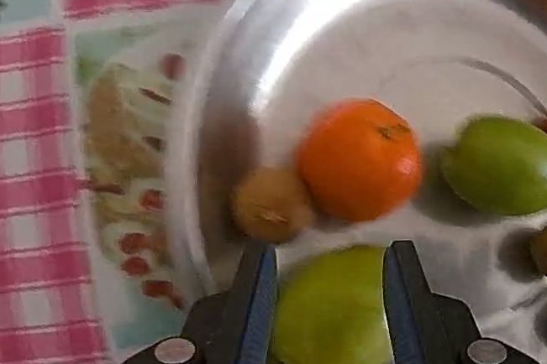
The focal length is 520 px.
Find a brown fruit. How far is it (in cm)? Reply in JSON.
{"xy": [270, 203], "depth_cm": 15.8}
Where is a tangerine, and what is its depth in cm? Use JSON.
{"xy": [359, 162], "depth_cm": 15.6}
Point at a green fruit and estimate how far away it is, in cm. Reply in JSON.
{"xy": [504, 165], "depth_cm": 17.3}
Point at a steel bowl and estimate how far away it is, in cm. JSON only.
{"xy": [448, 14], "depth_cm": 22.2}
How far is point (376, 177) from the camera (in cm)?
15.7
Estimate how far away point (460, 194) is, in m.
0.181
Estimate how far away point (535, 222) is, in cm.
20.6
